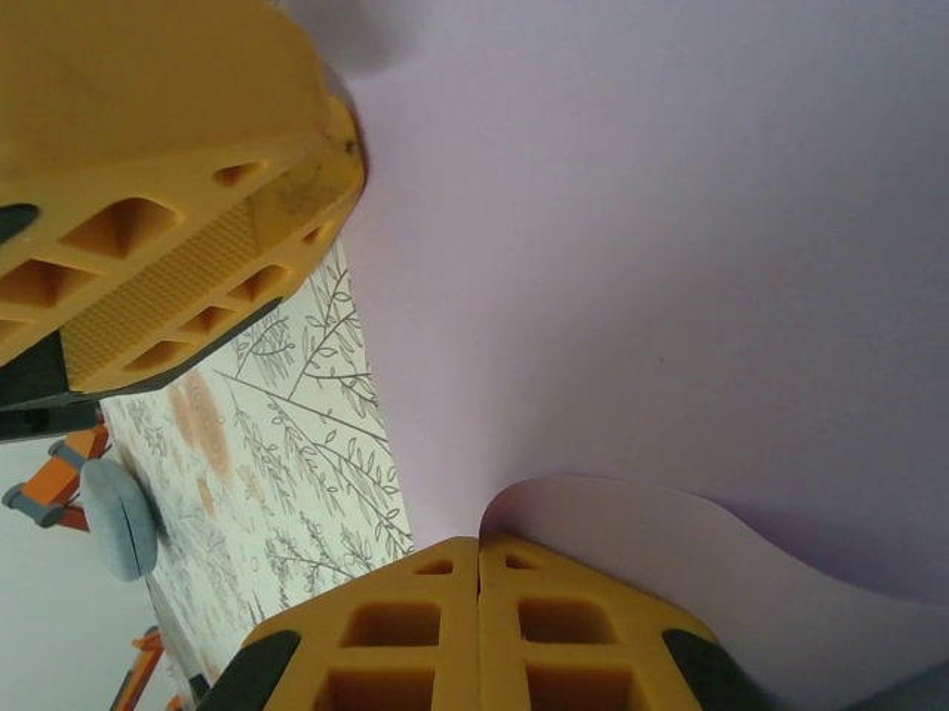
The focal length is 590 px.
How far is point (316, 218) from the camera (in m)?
0.093
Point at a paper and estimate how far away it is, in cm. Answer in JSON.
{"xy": [825, 643], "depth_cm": 5.6}
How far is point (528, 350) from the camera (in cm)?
7.7
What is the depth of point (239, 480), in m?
0.210
